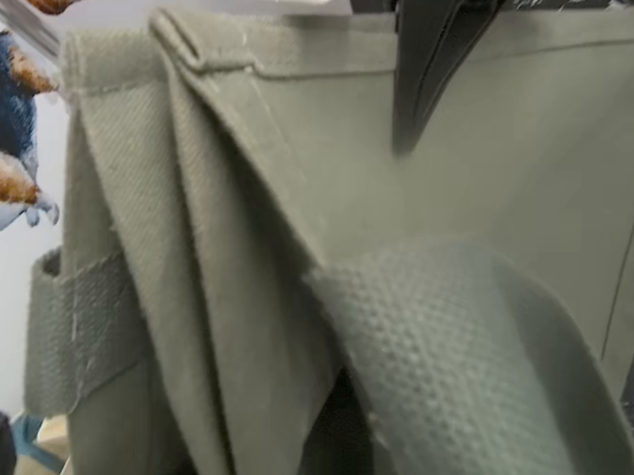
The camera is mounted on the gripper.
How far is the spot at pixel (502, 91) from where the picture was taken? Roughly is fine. approximately 22 centimetres
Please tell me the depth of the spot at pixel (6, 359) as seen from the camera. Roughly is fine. approximately 57 centimetres
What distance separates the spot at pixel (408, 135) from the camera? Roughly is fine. approximately 19 centimetres
